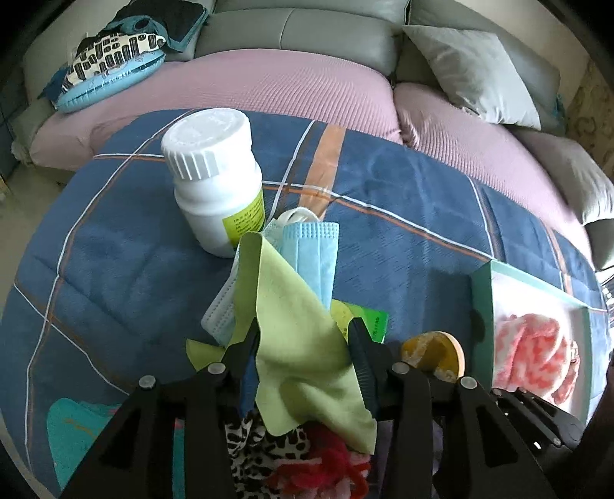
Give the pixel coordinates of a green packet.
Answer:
(368, 323)

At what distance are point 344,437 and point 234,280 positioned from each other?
10.6 centimetres

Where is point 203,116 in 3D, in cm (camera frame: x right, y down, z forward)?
(-5.8, -8.4, 10.5)

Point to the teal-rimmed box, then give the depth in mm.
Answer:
(482, 307), 150 mm

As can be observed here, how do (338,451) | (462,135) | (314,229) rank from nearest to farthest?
1. (338,451)
2. (314,229)
3. (462,135)

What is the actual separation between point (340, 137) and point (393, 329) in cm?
22.2

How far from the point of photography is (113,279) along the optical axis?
0.471 feet

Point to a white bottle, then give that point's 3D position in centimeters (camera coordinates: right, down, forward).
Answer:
(215,187), at (-4.7, -4.0, 11.2)

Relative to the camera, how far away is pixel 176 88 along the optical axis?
1.124 ft

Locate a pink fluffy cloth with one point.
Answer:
[533,354]

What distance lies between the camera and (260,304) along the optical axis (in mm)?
105

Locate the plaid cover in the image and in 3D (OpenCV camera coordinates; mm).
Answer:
(114,268), at (-158, 4, 147)

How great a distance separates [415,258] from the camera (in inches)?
7.19

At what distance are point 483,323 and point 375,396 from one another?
13.7 centimetres

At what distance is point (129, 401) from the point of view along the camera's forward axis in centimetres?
5.3

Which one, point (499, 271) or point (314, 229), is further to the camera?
point (499, 271)

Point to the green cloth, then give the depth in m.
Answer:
(299, 346), 0.102 m

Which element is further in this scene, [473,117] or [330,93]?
[473,117]

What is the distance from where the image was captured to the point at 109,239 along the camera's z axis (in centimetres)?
15.6

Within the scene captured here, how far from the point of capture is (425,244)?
7.49 inches

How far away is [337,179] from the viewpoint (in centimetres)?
21.1

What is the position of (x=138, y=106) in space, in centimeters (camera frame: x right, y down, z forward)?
(-36.9, -34.8, 33.1)

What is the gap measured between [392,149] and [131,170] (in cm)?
31.2
